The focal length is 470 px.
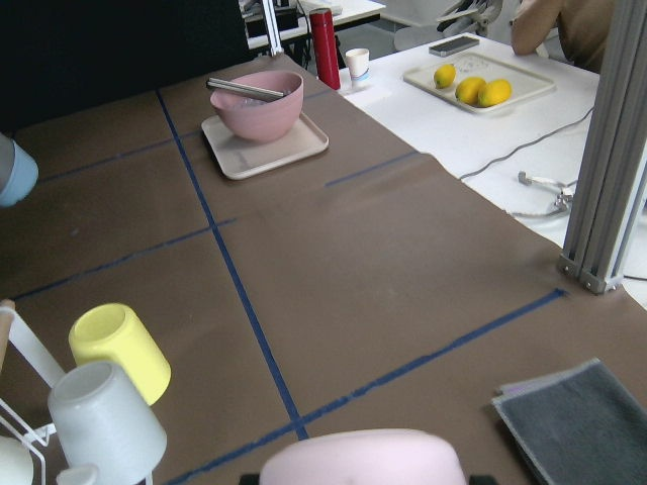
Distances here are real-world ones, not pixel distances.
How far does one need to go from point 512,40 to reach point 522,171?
2.295 feet

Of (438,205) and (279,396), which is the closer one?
(279,396)

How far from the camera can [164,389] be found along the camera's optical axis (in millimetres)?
443

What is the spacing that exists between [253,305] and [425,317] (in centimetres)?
22.4

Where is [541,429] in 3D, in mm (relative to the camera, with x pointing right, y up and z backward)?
(197, -172, -425)

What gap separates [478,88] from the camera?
118.1cm

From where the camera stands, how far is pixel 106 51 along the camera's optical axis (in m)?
1.29

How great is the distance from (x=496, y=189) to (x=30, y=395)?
0.82 metres

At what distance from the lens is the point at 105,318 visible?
16.28 inches

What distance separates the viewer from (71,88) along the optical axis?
1.30 metres

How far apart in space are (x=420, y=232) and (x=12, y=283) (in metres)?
0.64

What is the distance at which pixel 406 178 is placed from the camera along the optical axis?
806 millimetres

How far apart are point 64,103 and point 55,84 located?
0.06m

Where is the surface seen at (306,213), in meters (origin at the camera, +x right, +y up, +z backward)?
(-0.030, 0.045, -0.770)

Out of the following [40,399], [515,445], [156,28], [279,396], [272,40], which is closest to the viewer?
[515,445]

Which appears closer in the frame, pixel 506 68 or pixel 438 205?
pixel 438 205

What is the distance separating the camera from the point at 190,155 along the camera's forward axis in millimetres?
1001

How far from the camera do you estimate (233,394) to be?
0.52 m

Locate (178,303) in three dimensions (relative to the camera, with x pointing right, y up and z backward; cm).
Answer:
(-20.2, -8.7, -64.7)

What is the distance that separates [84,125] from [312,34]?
67.5 cm

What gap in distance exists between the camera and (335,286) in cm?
62.7

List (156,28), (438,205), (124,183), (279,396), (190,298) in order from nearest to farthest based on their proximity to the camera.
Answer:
(279,396) → (190,298) → (438,205) → (124,183) → (156,28)
